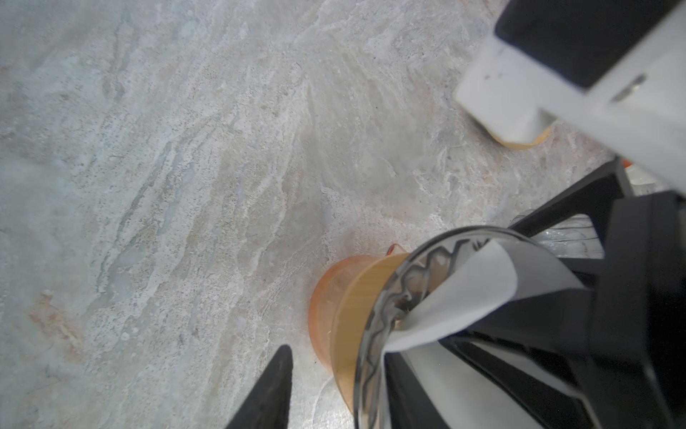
Input: Camera-to-point at (325, 412) range?
Output: Roughly 212 millimeters.
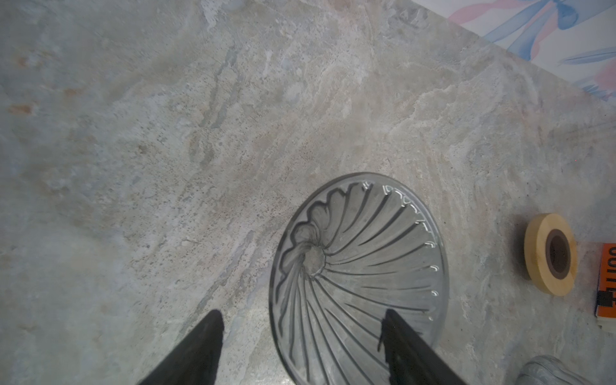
Input: Camera-to-point at (323, 95) range?
Output: Roughly 208 millimeters.
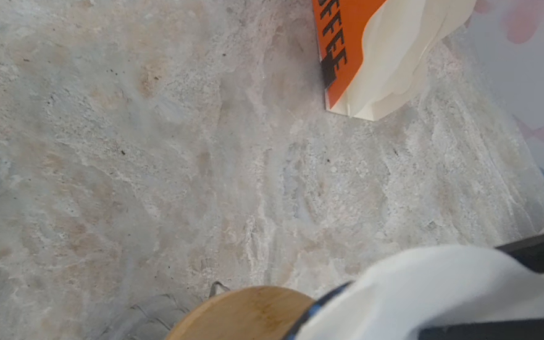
Input: Camera-to-point at (328, 105) range?
Output: Roughly 365 millimeters.
